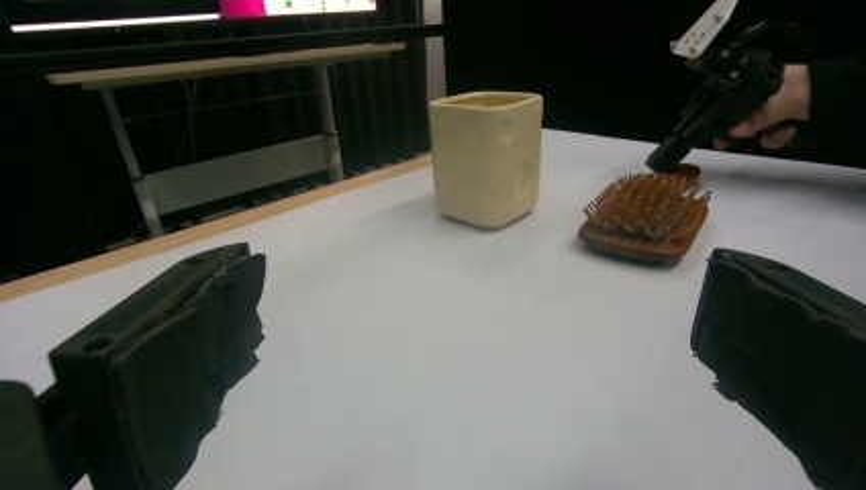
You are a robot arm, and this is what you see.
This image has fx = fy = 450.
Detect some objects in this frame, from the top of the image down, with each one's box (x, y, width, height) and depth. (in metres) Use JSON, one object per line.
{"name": "wooden desk", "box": [47, 43, 357, 194], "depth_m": 1.572}
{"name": "cream ceramic cup", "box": [429, 92, 114, 137], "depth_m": 0.365}
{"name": "wooden desk", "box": [0, 131, 866, 359], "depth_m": 0.267}
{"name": "wooden hairbrush", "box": [578, 163, 133, 100], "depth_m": 0.340}

